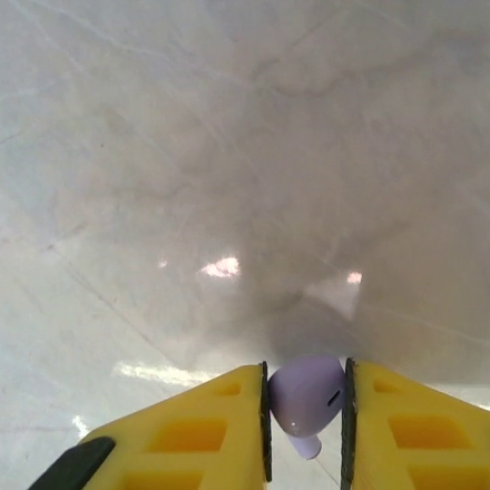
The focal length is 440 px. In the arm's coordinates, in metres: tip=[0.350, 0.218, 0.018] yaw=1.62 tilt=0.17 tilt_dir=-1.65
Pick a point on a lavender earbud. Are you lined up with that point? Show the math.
Lavender earbud: pixel (306, 392)
Where the gripper would land: (306, 389)
Gap right in the image ≈ 0.000 m
Gap up in the image ≈ 0.004 m
Image right, in the arm's axes = (cos(yaw), sin(yaw)) = (cos(1.62), sin(1.62)) = (-0.049, 0.999)
Image up, in the arm's axes = (-sin(yaw), cos(yaw)) = (-0.999, -0.049)
Move = gap right * image right + gap up * image up = 0.000 * (-0.049, 0.999) + 0.004 * (-0.999, -0.049) = (-0.004, 0.000) m
Target = tip + move = (0.350, 0.218) + (-0.004, 0.000) = (0.346, 0.218) m
Distance to move = sqrt((-0.004)^2 + 0.000^2) = 0.004 m
Lined up (within 0.02 m)? 0.004 < 0.02, so yes
